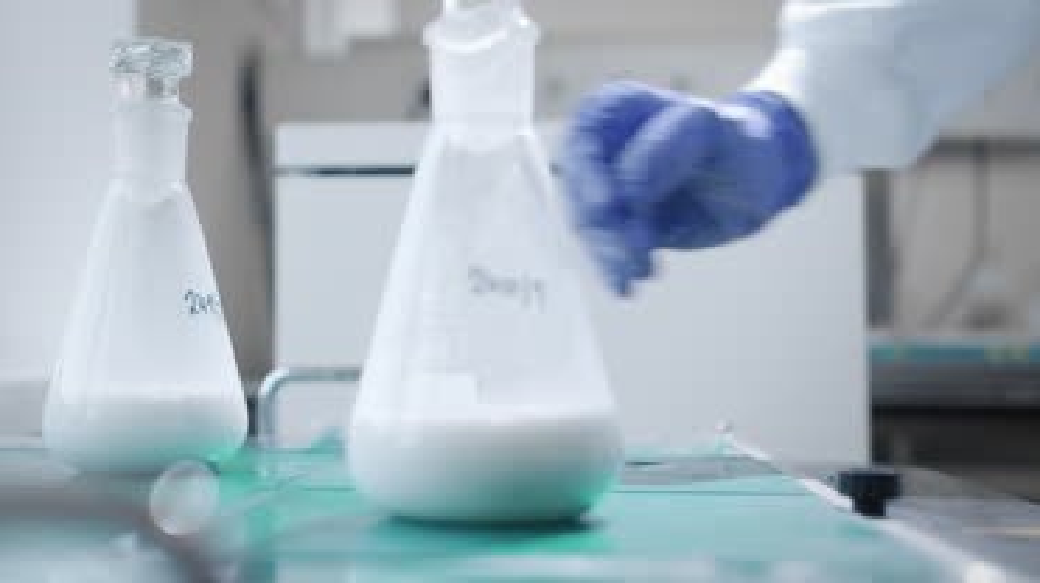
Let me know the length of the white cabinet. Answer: 490mm.
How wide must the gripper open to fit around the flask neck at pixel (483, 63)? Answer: 41mm.
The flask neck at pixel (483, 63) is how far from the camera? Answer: 641mm.
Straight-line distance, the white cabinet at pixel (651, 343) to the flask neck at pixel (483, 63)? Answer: 893mm.
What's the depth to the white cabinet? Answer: 1502mm.
